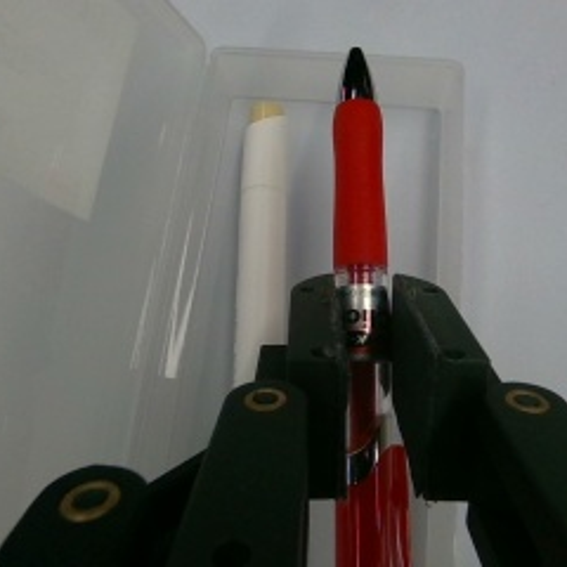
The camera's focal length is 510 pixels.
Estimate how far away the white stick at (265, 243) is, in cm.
14.1
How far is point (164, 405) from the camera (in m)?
0.137
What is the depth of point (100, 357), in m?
0.140
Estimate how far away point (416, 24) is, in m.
0.170
